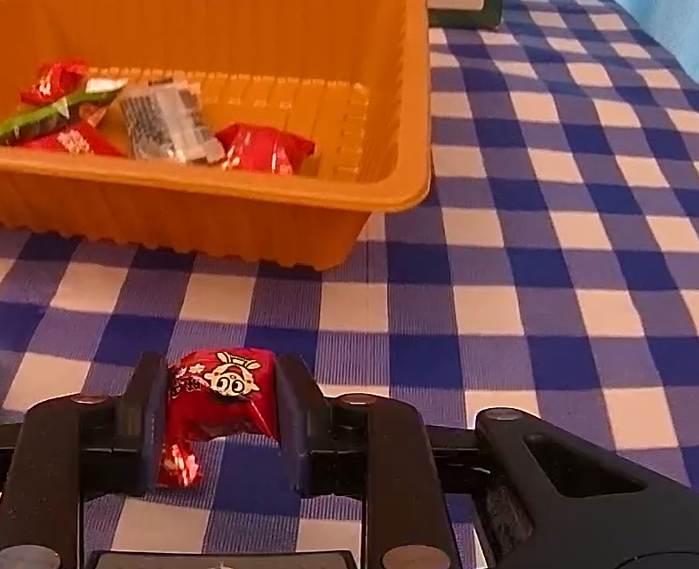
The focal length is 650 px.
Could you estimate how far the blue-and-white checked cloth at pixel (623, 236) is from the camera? About 0.311 meters from the camera.
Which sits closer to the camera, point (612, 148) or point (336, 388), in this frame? Point (336, 388), by the look of it.
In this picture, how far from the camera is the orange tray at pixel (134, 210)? The orange tray at pixel (134, 210) sits about 0.260 meters away.
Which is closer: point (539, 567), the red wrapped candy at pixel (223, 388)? It looks like point (539, 567) is nearer.
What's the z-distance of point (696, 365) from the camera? Point (696, 365) sits about 0.253 meters away.
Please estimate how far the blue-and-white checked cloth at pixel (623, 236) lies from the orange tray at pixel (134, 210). I get 0.230 meters.
